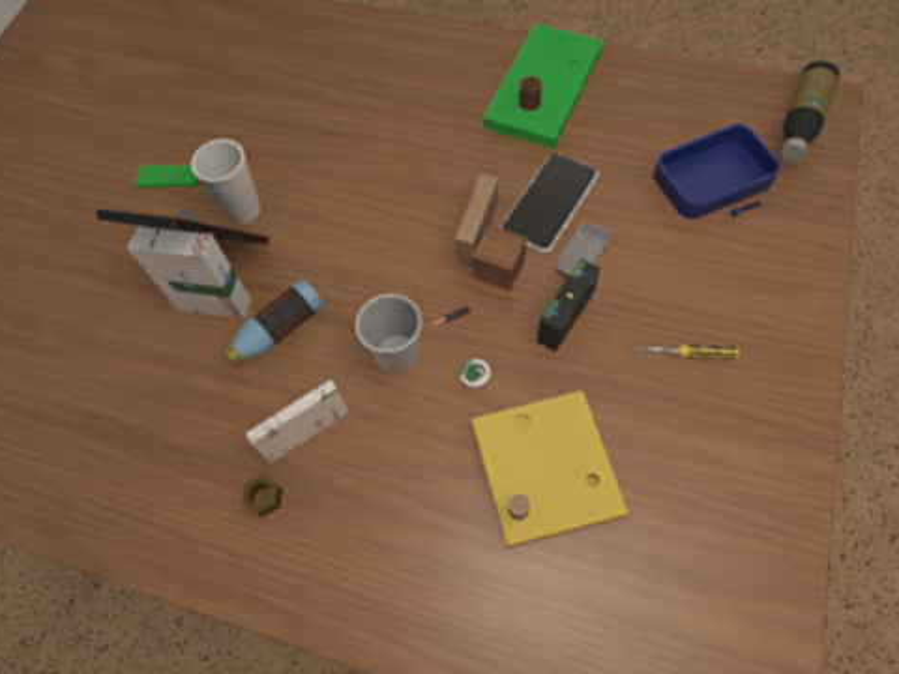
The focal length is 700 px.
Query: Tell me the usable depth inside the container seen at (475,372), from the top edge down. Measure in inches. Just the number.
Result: 0.5
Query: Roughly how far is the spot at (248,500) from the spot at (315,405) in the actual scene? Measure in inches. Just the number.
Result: 5.2
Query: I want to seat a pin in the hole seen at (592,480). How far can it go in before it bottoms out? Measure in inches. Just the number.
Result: 0.4
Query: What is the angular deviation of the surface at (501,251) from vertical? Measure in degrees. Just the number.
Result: 90
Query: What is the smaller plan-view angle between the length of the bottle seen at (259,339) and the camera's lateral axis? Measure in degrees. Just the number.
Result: 43
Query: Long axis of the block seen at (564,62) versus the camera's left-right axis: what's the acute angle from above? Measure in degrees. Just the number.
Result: 66
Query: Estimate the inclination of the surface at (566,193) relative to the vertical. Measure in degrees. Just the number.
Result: 90
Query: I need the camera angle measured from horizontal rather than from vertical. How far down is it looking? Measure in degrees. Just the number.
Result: 63
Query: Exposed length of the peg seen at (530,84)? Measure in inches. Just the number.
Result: 1.4
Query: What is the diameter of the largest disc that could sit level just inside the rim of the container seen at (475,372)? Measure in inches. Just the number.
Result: 1.1
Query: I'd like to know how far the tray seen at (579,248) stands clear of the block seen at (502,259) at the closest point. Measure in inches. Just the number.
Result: 1.6
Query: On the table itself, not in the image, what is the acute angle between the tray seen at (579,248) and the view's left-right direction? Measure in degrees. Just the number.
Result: 57
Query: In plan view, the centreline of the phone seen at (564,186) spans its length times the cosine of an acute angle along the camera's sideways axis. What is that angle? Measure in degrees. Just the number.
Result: 59
